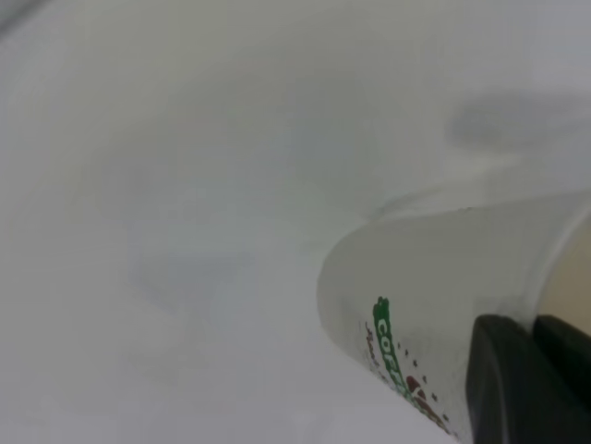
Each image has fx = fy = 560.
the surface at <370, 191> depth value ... 13.4 in
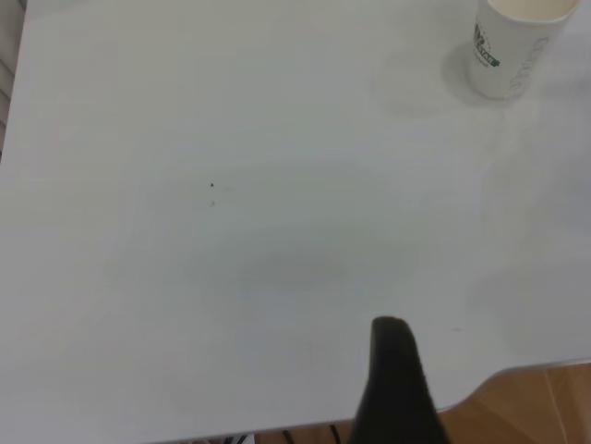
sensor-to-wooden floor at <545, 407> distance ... 48.0 in
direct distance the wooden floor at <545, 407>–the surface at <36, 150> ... 43.8 in
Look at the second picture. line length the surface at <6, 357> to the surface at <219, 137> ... 11.1 in
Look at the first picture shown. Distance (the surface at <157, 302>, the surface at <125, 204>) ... 2.9 in
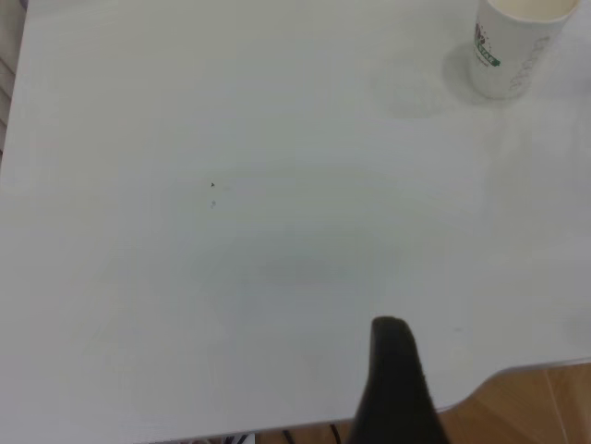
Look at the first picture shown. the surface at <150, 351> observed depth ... 16.2 in
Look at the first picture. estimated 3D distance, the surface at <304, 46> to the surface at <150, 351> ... 9.4 in
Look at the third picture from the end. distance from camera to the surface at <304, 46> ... 13.5 in
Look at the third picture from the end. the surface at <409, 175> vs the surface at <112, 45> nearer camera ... The surface at <409, 175>
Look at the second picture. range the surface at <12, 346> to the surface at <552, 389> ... 43.6 in
